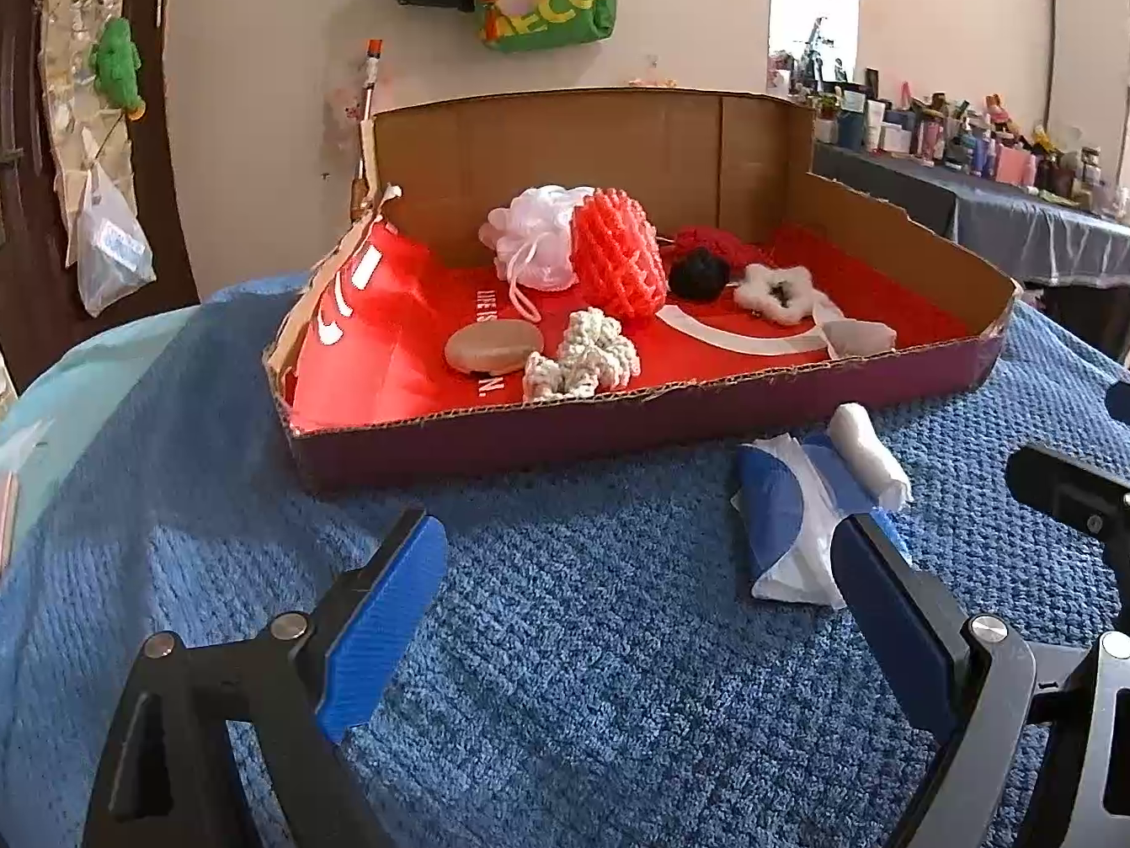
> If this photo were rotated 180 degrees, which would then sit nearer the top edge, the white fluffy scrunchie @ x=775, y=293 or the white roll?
The white roll
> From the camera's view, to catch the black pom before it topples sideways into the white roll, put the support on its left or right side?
Right
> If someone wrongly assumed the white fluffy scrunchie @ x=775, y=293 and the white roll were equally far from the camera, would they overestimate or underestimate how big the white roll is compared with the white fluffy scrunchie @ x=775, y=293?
Overestimate
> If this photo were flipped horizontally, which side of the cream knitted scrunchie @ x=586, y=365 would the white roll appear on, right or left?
Left
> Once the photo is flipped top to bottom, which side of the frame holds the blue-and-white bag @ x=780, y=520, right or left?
Right
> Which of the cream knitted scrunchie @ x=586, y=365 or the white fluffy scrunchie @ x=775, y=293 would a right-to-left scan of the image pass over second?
The cream knitted scrunchie
